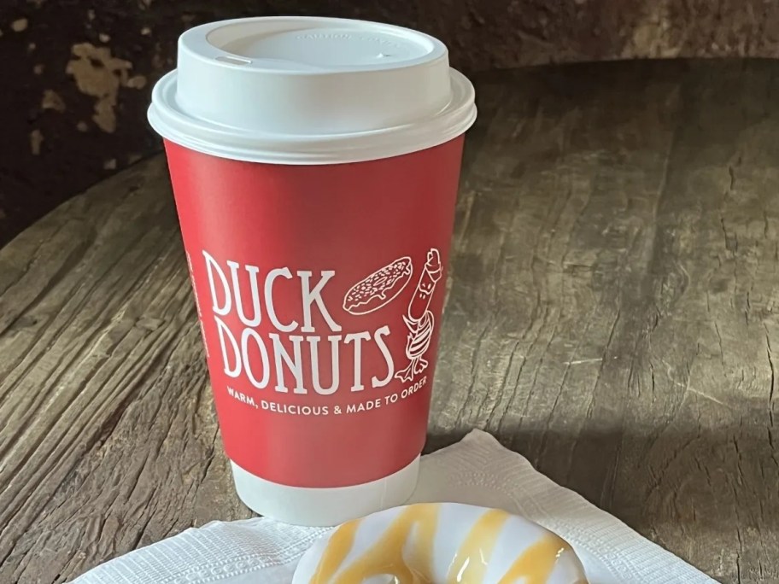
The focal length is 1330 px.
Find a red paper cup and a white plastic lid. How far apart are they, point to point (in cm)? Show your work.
Red paper cup: pixel (317, 275), depth ≈ 37.7 cm
White plastic lid: pixel (310, 91), depth ≈ 35.6 cm
Offset in the image plane ≈ 4.9 cm
Depth offset = 37.7 - 35.6 = 2.1 cm
Total distance = √(offset in the image plane² + depth offset²) = √(4.9² + 2.1²) = 5.3 cm
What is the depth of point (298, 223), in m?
0.371
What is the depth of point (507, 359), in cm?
50.5
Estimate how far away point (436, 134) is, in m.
0.370
